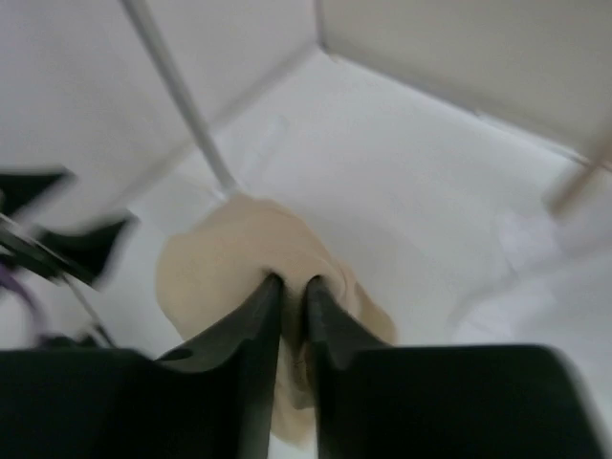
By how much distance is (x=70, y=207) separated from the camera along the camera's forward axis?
64.7 centimetres

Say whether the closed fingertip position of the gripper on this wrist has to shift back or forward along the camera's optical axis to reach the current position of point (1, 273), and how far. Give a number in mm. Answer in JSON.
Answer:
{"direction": "forward", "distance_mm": 169}

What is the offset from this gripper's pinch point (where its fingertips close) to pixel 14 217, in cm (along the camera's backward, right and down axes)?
(-23.3, -29.5, -3.4)

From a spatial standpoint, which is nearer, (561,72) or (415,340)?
(415,340)

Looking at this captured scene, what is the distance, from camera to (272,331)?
0.11 metres

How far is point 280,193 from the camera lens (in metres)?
0.67

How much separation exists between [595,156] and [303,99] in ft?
1.72

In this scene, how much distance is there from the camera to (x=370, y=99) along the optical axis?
750 millimetres

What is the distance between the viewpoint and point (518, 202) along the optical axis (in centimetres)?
58.5

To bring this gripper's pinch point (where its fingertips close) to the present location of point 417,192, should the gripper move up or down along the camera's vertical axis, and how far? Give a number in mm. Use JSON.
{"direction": "up", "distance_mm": 84}

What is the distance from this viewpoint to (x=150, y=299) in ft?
1.97

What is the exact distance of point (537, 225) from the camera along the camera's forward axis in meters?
0.55

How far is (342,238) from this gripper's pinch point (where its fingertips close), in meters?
0.46

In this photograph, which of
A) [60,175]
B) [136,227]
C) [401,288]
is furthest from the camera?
[136,227]

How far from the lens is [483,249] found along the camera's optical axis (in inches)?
21.87

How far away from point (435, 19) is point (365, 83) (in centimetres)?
18.1

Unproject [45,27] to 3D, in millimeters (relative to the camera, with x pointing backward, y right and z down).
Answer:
(-486, -341, -266)

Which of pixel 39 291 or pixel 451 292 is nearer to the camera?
pixel 451 292

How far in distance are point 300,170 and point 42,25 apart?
0.42 metres

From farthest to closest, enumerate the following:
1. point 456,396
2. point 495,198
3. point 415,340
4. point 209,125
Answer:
point 209,125
point 495,198
point 415,340
point 456,396

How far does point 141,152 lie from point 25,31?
0.24 meters

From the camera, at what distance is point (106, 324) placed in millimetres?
593

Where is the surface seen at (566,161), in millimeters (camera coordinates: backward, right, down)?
(-609, 421, -116)

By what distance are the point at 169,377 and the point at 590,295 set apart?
0.58 metres

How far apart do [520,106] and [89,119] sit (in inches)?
27.87

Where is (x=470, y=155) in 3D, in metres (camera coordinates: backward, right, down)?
(-0.644, 0.279, -0.132)

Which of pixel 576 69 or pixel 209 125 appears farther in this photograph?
pixel 209 125
